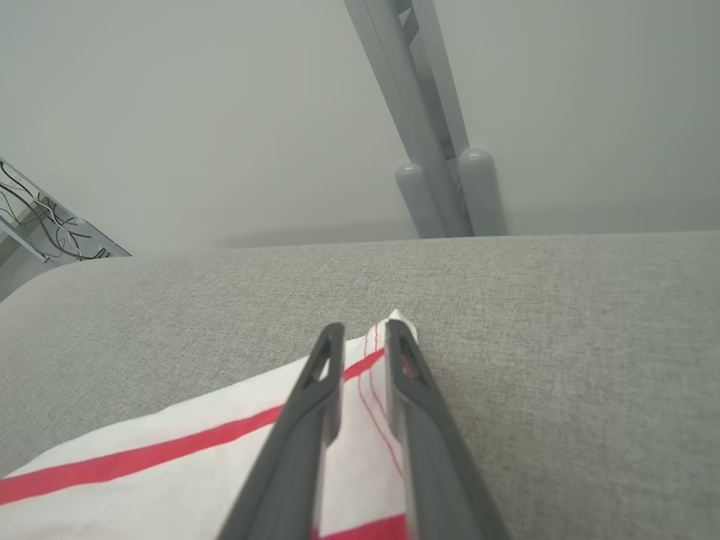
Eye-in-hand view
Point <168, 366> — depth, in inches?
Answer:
Around 7.3 in
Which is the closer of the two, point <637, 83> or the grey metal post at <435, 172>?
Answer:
Point <637, 83>
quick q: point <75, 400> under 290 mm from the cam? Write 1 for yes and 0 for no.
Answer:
1
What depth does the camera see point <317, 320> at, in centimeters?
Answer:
Around 16.4 cm
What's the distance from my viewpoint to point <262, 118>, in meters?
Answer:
Around 0.473 m
